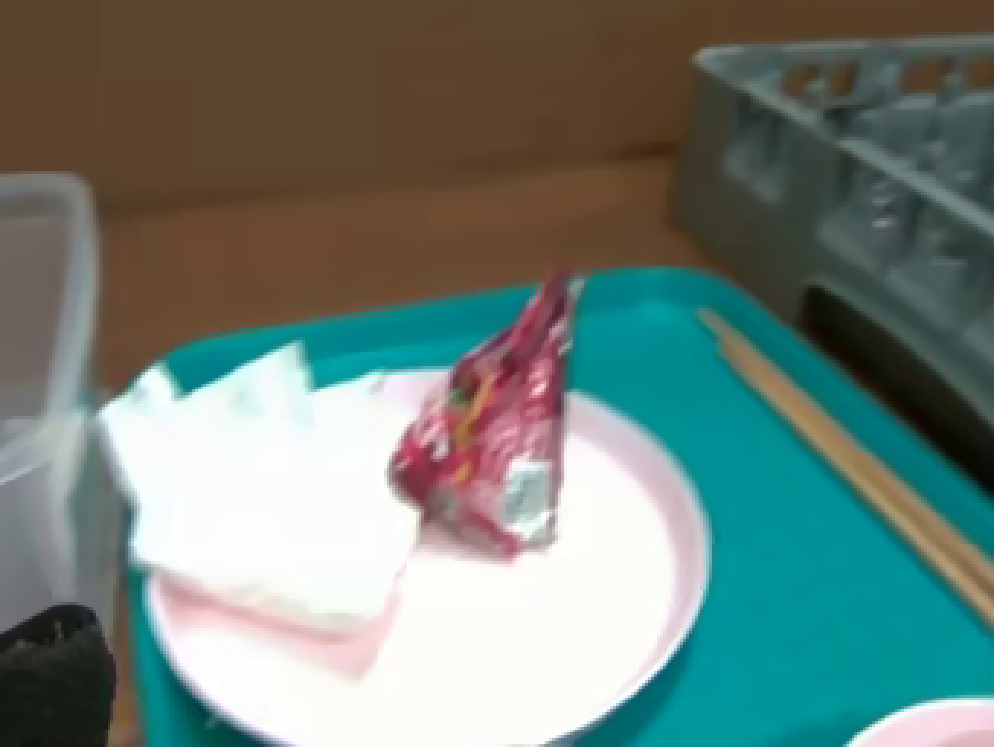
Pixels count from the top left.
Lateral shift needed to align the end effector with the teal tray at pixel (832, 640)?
Right by 3.5 inches
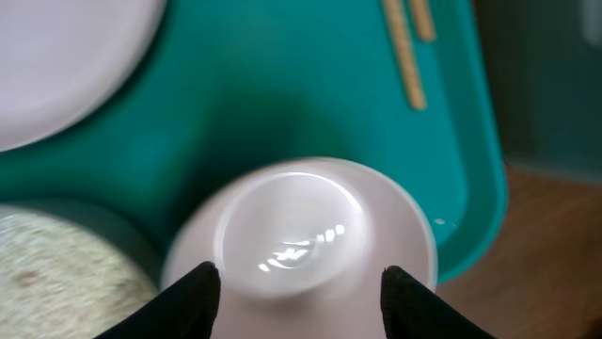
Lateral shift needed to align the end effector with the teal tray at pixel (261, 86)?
Left by 0.8 inches
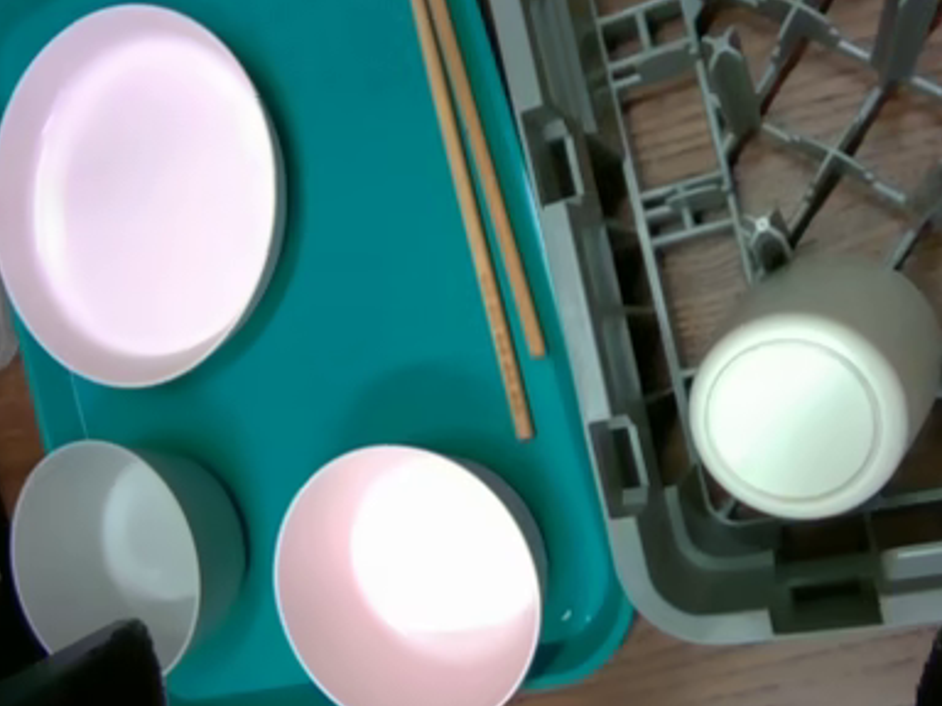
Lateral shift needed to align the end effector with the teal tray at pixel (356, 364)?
Left by 3.4 inches
